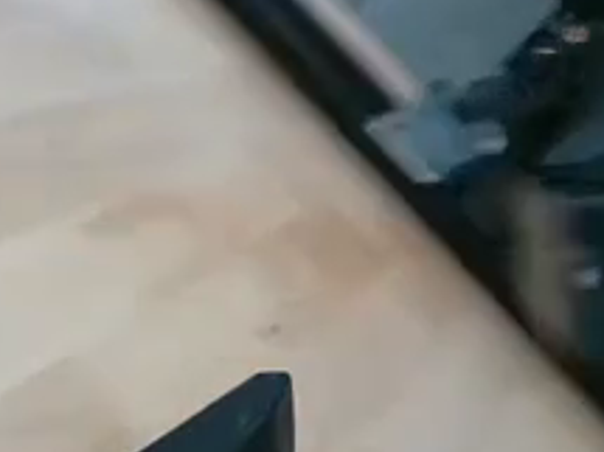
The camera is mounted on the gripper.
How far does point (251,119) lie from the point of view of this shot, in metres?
about 0.49 metres
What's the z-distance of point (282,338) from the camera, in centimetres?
about 38 centimetres
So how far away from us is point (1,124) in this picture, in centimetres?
about 36 centimetres
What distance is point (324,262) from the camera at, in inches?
about 17 inches
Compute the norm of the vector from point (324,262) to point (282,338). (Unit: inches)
about 3 inches
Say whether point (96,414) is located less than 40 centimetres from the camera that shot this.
yes
